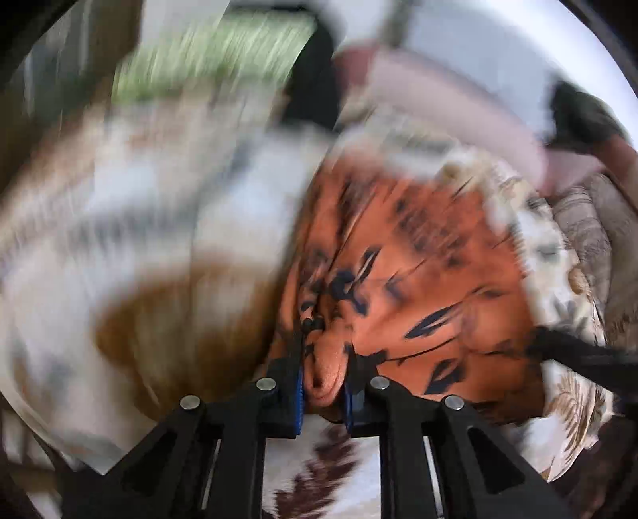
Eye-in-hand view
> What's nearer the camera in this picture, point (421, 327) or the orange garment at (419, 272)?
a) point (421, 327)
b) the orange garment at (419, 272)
a
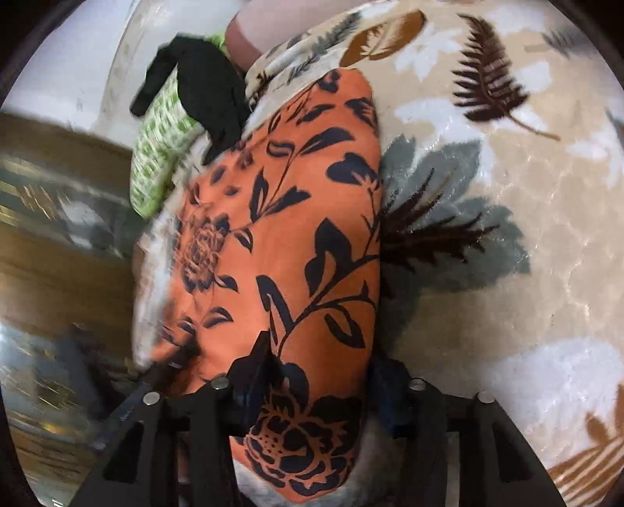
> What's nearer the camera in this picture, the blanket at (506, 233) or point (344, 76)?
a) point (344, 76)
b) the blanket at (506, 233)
b
